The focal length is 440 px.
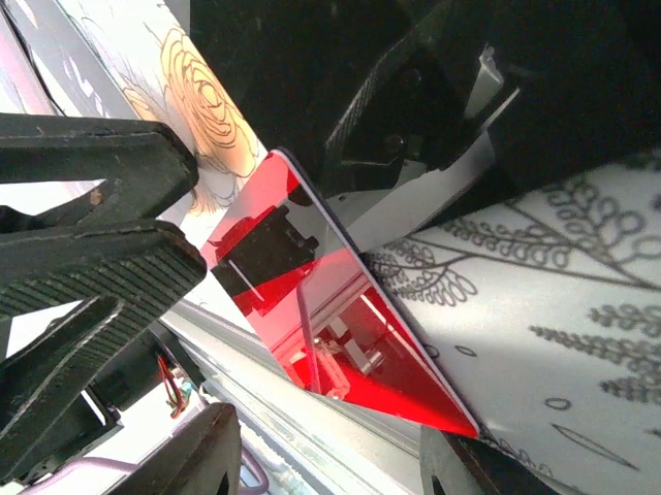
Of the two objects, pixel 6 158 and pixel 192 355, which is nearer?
pixel 6 158

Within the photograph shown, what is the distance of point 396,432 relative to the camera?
0.118 m

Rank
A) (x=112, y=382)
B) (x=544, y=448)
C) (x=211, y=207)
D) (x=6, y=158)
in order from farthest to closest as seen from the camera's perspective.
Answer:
(x=112, y=382) > (x=211, y=207) > (x=6, y=158) > (x=544, y=448)

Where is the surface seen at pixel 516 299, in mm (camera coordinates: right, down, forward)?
(20, 5, 46)

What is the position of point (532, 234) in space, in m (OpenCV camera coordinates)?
(0.018, -0.001, 0.040)

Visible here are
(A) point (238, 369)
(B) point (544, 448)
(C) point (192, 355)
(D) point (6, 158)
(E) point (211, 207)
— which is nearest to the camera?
(B) point (544, 448)

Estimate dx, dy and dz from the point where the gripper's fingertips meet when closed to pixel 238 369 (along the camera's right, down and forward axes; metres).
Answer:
(-0.045, 0.023, 0.113)

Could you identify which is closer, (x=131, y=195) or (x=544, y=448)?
(x=544, y=448)

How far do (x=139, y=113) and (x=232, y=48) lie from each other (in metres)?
0.057

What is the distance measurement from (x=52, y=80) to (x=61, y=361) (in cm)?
11.5

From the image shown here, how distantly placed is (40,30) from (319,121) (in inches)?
4.72

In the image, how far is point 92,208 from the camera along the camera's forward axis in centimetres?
10.0

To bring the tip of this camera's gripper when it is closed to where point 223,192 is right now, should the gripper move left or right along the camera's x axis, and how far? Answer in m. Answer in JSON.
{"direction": "left", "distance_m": 0.024}

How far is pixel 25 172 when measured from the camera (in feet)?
0.272

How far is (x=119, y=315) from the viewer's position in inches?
3.24

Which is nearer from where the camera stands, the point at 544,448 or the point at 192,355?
the point at 544,448

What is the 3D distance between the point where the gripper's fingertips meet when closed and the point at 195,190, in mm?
61

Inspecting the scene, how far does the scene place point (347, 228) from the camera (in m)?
0.063

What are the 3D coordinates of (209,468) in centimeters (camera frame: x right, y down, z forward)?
(-1.9, 3.5, 6.9)

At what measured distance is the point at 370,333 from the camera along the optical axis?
0.073 metres

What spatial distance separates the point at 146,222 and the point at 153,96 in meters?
0.033

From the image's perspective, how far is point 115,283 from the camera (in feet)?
0.245

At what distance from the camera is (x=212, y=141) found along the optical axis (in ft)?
0.269

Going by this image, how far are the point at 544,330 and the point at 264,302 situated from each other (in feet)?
0.210

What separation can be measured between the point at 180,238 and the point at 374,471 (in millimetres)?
93

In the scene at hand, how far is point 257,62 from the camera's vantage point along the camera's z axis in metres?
0.056

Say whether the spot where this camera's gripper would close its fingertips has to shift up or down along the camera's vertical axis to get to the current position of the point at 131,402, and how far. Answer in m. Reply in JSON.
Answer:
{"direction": "down", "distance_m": 0.102}
